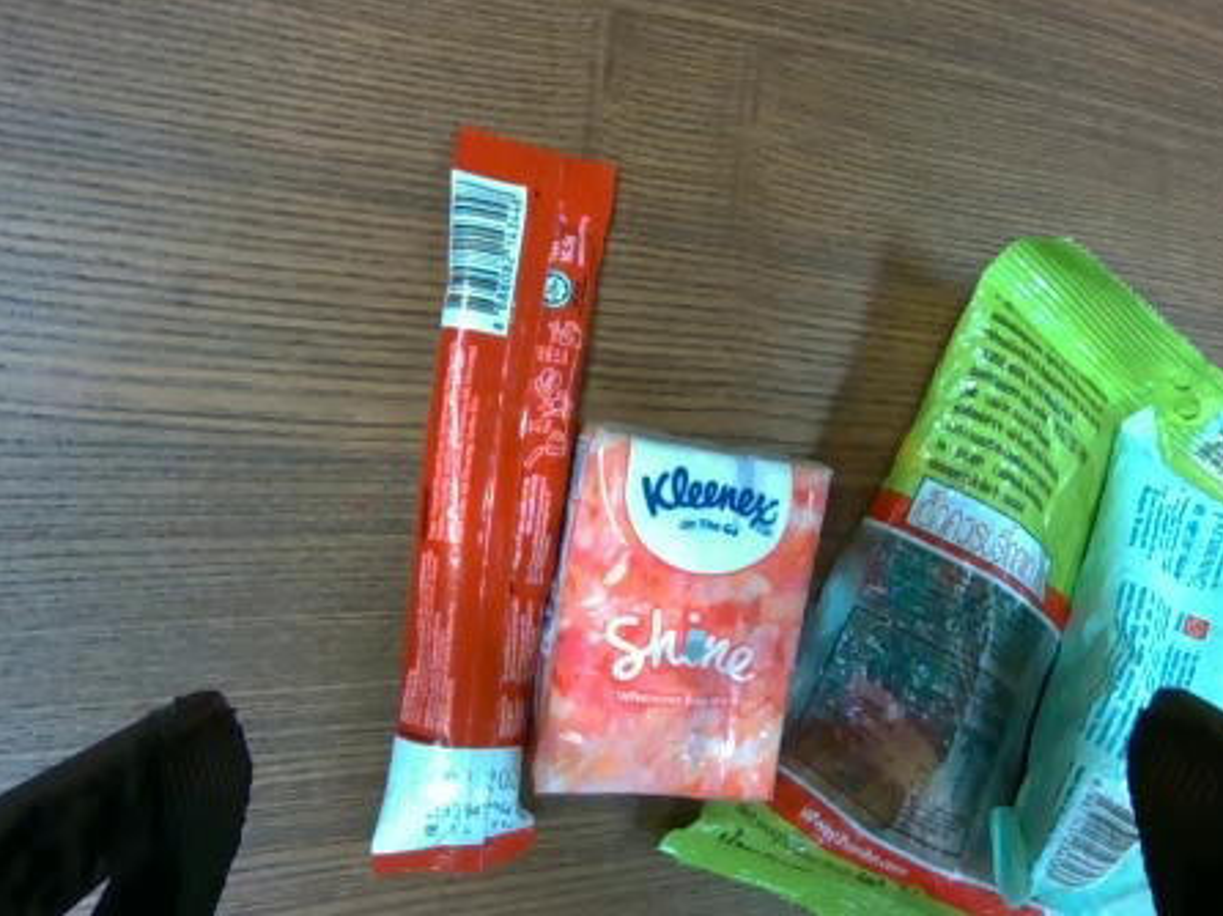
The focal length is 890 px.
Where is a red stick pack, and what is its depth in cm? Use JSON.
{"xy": [530, 218], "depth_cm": 18.7}
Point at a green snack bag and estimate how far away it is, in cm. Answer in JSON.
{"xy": [930, 632], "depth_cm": 20.6}
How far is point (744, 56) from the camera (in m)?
0.208
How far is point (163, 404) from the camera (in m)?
0.169
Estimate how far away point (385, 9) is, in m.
0.179
